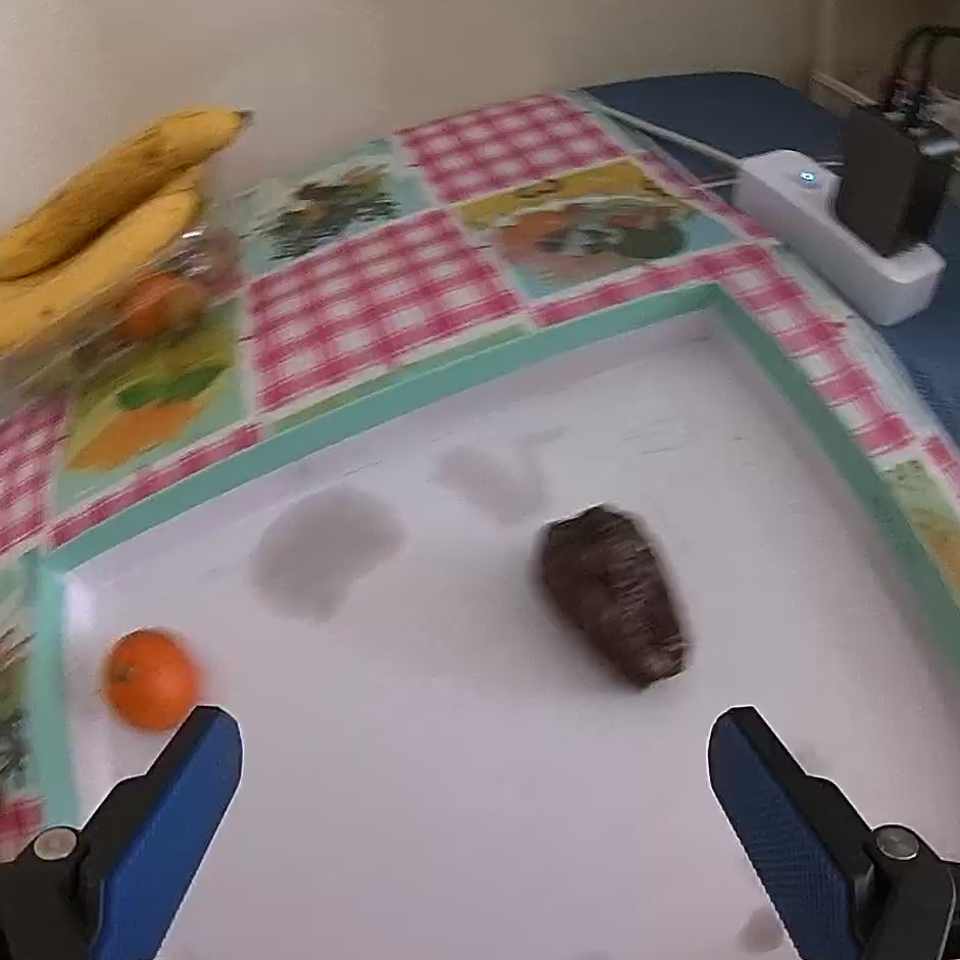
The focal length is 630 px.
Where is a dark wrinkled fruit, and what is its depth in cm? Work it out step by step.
Location: (601, 565)
Edge pixels: (577, 515), (646, 686)
Size in pixels = √((646 - 577)² + (686 - 515)²) = 184 px
Actual size ≈ 5.2 cm
Distance = focal length × actual size / size in pixels = 630 × 5.2 / 184 = 17.8 cm
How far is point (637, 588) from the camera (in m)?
0.17
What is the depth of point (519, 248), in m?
0.28
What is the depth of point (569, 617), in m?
0.17
